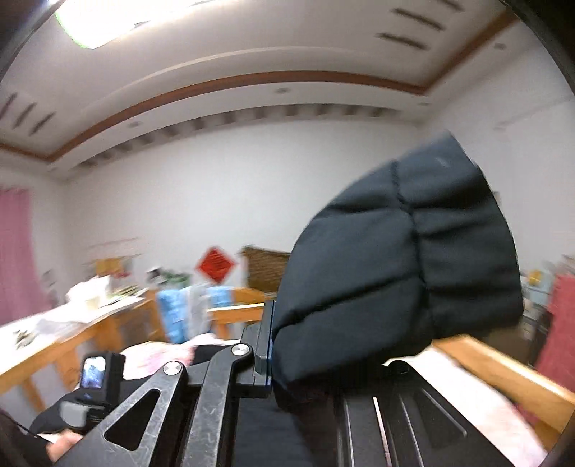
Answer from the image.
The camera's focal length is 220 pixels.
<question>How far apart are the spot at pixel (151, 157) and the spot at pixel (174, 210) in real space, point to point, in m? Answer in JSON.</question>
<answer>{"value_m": 0.858}</answer>
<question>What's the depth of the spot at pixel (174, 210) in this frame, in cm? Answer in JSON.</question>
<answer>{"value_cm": 229.0}</answer>
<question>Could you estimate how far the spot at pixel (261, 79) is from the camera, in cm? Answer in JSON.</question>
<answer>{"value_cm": 158.8}</answer>
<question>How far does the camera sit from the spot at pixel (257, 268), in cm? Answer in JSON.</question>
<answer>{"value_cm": 221.8}</answer>
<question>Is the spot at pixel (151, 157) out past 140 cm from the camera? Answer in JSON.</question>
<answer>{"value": true}</answer>
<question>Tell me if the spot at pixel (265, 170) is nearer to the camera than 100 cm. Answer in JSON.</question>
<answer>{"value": false}</answer>
